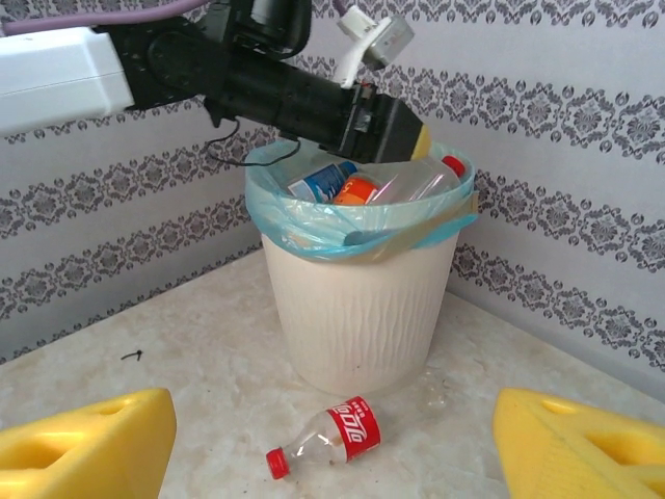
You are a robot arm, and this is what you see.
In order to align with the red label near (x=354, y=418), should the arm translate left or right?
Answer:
right
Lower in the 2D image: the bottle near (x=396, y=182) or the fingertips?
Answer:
The fingertips.
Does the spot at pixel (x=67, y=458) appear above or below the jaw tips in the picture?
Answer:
Below.
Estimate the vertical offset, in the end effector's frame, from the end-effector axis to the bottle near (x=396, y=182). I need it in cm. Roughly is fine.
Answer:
down by 6
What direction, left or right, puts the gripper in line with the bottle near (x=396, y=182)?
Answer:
right
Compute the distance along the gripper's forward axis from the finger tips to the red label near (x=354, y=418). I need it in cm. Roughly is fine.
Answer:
27
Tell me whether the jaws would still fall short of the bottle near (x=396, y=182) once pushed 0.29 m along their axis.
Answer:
Yes.
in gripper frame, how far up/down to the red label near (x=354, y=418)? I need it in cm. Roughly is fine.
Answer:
down by 30
